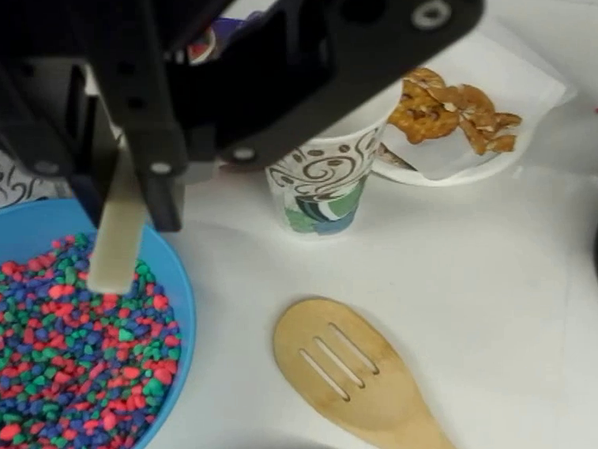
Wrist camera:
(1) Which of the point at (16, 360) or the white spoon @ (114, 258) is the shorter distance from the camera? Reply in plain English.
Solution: Between the point at (16, 360) and the white spoon @ (114, 258), the lens is nearest to the white spoon @ (114, 258).
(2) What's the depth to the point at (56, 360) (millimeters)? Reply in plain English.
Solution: Measured from the camera, the point at (56, 360) is 319mm away.
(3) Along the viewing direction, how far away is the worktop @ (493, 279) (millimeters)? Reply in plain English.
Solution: The worktop @ (493, 279) is at a depth of 376mm.
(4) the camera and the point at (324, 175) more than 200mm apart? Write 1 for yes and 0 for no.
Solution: 1
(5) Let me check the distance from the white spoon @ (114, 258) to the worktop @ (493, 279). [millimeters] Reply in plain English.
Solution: The distance separating the white spoon @ (114, 258) and the worktop @ (493, 279) is roughly 289mm.
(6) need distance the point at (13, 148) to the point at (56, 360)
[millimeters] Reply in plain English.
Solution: The straight-line distance between the point at (13, 148) and the point at (56, 360) is 235mm.
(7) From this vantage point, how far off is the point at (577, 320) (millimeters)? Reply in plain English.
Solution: The range from the camera to the point at (577, 320) is 361mm.
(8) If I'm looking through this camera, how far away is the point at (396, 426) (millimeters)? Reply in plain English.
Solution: The distance between the lens and the point at (396, 426) is 318mm.
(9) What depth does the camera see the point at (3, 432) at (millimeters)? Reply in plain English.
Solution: Looking through the camera, the point at (3, 432) is about 279mm away.
